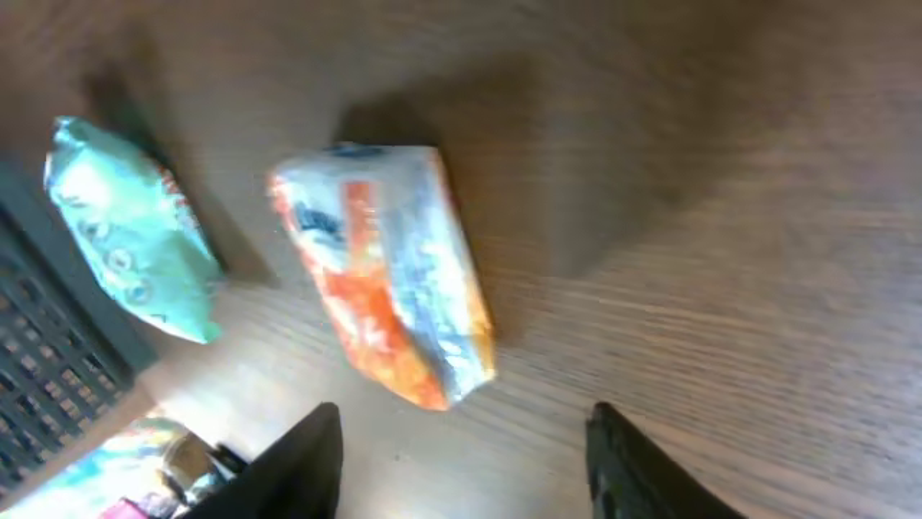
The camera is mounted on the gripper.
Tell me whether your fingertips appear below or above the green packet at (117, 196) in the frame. Below.
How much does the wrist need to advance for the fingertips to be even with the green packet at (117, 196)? 13.1 cm.
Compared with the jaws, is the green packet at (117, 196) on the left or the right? Left.
